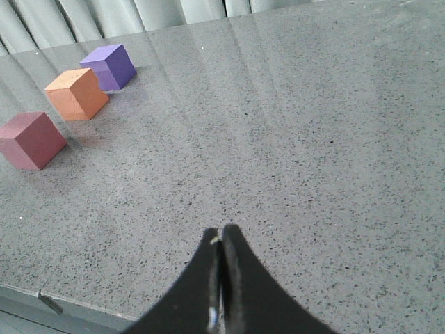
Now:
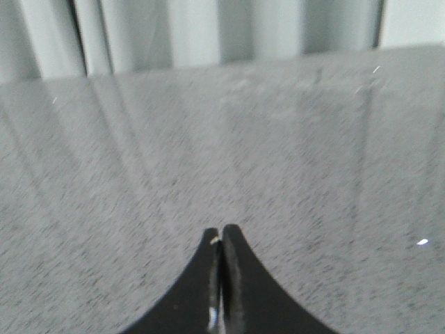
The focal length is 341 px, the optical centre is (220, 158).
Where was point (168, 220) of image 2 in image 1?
[329, 183]
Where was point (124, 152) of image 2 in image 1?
[277, 105]
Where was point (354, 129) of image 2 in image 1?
out of view
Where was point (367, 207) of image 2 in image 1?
out of view
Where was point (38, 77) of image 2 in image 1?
[183, 19]
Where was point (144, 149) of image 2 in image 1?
[296, 102]
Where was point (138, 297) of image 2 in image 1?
[310, 253]
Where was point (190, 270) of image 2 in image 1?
on the gripper
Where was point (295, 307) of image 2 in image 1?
on the gripper
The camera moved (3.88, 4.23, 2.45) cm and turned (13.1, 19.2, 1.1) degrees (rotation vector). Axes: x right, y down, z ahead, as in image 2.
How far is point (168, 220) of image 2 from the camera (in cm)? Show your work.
Match in image 1: (329, 183)
Lens distortion: small
Corrected for the turn = (329, 183) rotated by (-13.1, -19.2, -1.1) degrees = (214, 261)
Parallax in x = 214 - 168 = 46 px
Pixels from centre = 214 - 220 = -6 px
Depth = (focal length * move right - pixels from centre * move ahead) / parallax = (341 * 3.88 - (-6) * 2.45) / 46 = (1323.08 - (-14.7)) / 46 = 1337.78 / 46 = 29.1 cm
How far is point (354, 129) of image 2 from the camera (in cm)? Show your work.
Match in image 1: out of view, so can't triangulate
Depth ≈ 40.4 cm
